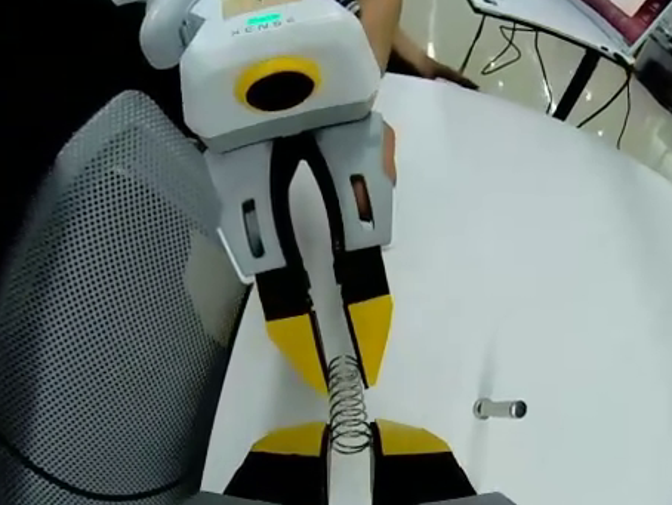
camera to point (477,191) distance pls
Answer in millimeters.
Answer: around 292 mm
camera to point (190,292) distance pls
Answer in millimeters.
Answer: around 218 mm
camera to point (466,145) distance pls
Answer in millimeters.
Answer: around 323 mm
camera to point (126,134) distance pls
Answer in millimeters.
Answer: around 152 mm
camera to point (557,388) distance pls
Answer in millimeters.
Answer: around 198 mm
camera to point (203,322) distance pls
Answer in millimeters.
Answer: around 229 mm
